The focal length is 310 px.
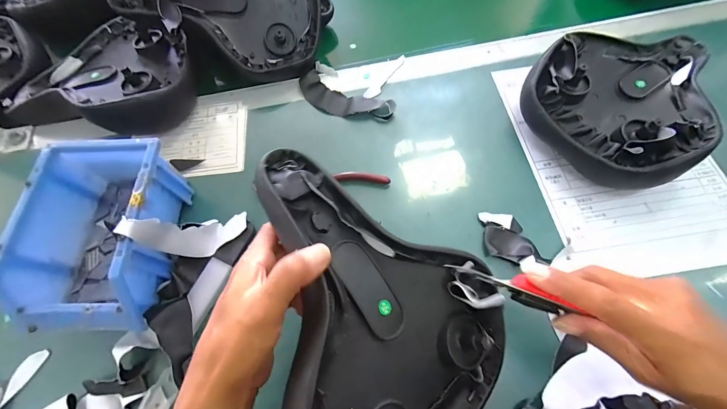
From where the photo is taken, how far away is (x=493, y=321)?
0.859 ft

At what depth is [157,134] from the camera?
411mm

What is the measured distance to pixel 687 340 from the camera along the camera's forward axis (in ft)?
0.57

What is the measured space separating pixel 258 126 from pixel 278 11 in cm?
15.9

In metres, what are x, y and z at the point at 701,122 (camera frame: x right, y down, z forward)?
(0.341, -0.083, 0.317)

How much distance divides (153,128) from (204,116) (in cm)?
6.3

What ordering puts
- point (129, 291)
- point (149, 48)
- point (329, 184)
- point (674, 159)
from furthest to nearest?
point (149, 48)
point (674, 159)
point (129, 291)
point (329, 184)

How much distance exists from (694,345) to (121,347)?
439 millimetres

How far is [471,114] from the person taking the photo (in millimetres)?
408

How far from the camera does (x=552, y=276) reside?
0.20m

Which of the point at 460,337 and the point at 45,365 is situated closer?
the point at 460,337

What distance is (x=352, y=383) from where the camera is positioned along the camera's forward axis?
0.20m

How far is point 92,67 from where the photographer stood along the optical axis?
42.5 cm

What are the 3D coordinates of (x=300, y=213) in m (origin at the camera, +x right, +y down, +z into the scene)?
(-0.046, 0.007, 0.227)

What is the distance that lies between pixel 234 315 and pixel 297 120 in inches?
11.46

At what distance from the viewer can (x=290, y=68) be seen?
1.387ft

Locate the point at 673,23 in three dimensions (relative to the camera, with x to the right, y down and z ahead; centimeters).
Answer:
(49.7, -29.0, 50.4)

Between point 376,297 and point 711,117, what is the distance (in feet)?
1.27

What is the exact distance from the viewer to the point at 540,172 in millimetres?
370

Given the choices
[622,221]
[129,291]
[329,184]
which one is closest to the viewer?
[329,184]

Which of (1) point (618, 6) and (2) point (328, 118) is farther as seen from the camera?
(1) point (618, 6)

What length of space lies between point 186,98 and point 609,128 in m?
0.51
